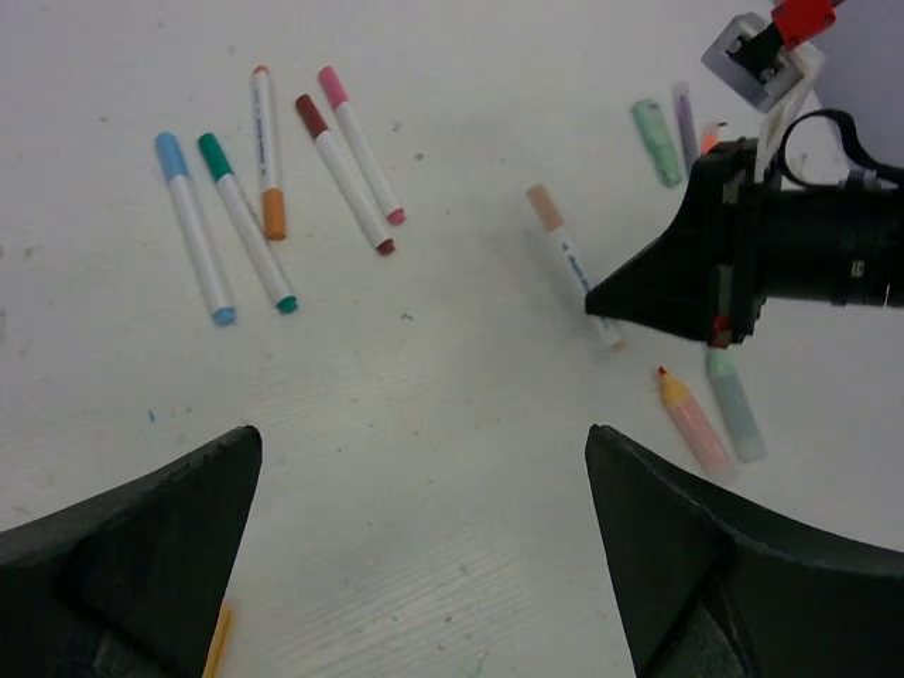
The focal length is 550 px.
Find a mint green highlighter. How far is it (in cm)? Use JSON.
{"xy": [647, 112], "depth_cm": 50.2}
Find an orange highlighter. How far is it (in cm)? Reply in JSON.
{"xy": [680, 401], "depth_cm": 42.5}
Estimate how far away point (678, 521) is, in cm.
9.2
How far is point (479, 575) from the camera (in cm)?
34.0
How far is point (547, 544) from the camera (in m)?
0.363
